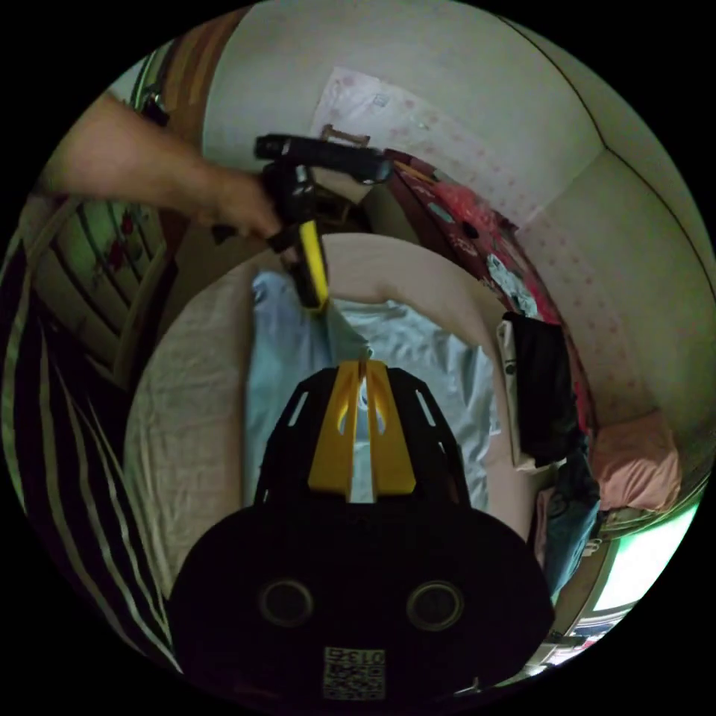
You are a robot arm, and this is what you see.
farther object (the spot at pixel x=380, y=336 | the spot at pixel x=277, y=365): spot at pixel x=380, y=336
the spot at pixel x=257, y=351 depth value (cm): 21.3
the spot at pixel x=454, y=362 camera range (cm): 33.0
